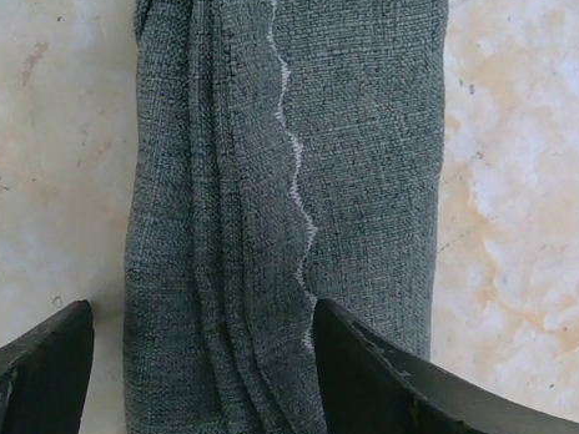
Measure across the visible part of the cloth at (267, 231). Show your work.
Physical size ≈ 8.8 cm
Edges: (129, 227), (435, 236)
Size in the image = √((435 - 129)² + (236 - 227)²) = 306 px
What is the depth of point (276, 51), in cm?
13.5
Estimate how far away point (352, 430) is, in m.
0.108
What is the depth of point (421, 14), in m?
0.142
